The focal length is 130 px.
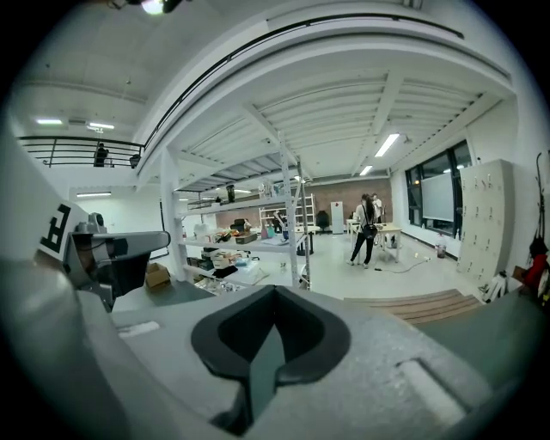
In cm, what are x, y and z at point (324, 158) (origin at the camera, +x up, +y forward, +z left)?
(194.5, 367.5, -149.8)

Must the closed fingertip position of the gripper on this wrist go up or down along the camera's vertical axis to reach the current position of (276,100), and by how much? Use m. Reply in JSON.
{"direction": "up", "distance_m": 1.756}

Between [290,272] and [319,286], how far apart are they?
966 millimetres

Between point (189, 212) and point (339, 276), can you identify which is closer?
point (189, 212)

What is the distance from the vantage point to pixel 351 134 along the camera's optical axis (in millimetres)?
2290

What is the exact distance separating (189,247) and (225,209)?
3.860 meters

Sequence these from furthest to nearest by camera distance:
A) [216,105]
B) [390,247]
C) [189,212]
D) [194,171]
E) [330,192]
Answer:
[330,192]
[194,171]
[390,247]
[189,212]
[216,105]

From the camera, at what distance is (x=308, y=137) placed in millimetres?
2510

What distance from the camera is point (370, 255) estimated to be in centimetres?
226.6

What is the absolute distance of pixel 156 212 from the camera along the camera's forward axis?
4.089 meters

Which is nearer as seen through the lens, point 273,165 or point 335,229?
point 273,165

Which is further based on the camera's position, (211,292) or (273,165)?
(211,292)

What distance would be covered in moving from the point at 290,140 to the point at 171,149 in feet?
7.738

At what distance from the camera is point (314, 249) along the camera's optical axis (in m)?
3.943

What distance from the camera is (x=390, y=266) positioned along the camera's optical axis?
210.3cm

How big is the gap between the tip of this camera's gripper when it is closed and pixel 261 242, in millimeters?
1185

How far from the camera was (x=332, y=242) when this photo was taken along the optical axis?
439.5 centimetres

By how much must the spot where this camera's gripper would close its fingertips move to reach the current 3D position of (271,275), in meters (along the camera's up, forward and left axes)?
(-0.566, 1.312, 0.040)

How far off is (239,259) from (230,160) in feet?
8.852

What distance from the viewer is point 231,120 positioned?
175.5cm

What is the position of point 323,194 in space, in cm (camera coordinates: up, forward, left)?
(113.9, 533.5, -203.4)

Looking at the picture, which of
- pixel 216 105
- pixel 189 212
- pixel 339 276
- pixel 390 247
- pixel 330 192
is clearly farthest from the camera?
pixel 330 192

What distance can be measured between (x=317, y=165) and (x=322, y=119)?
2485 millimetres

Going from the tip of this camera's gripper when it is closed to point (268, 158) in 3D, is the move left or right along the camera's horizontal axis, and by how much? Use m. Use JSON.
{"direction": "left", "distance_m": 0.066}

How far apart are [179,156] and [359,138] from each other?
13.354 feet

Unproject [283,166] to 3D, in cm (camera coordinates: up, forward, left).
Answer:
(43.2, 97.6, -5.5)

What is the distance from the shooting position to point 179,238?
1845 mm
